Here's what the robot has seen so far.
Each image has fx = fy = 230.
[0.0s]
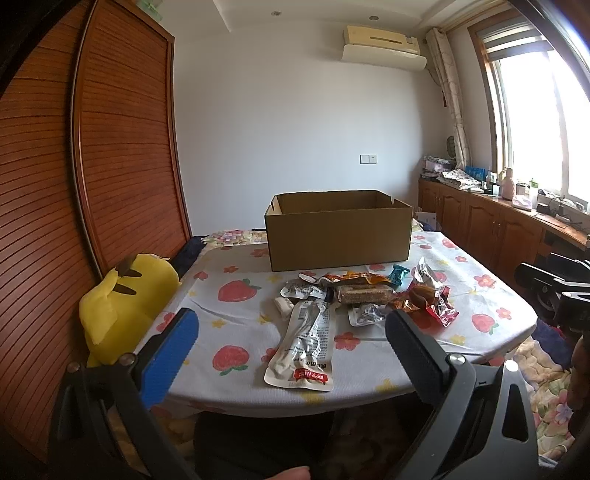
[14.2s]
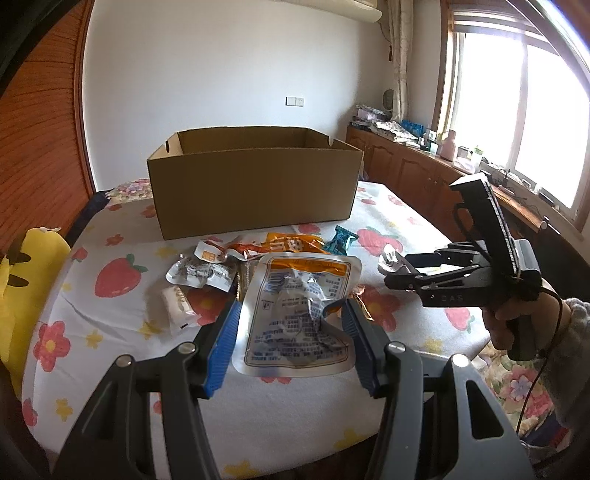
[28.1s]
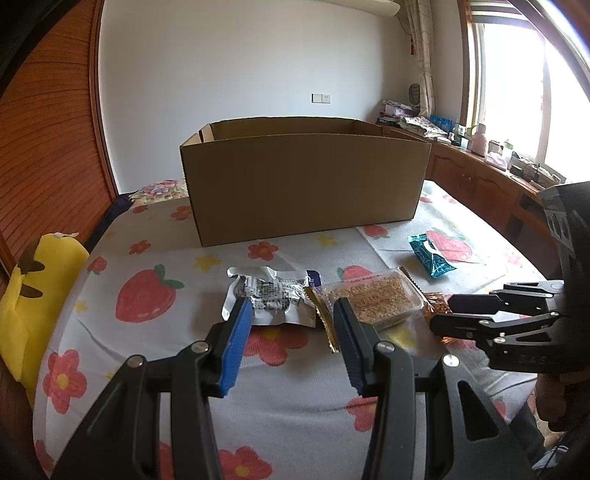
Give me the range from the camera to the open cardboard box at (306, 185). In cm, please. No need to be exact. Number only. 24
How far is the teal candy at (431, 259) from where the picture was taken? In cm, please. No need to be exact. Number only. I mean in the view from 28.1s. 22
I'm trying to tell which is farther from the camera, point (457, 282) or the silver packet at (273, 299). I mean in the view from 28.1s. point (457, 282)
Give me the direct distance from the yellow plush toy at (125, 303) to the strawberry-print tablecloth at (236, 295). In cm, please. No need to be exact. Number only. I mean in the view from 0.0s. 37
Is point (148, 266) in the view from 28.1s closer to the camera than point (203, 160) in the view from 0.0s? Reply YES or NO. YES.
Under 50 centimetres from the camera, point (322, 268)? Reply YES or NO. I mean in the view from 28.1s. YES.
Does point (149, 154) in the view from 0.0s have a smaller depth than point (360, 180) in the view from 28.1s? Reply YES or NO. NO.
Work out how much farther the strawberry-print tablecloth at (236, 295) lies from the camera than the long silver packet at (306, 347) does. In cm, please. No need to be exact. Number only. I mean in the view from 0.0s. 14
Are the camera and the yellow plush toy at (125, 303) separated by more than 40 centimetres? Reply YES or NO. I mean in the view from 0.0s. YES.
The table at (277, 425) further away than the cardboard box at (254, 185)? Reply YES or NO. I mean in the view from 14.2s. NO.
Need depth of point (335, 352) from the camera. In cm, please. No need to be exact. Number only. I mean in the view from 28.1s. 15
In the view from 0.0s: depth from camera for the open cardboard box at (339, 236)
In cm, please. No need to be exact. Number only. 44
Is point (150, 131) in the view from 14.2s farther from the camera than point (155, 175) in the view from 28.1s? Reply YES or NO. NO.
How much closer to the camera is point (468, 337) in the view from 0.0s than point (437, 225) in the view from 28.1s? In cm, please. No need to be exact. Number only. 8
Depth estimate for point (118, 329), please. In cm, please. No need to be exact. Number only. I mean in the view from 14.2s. 17
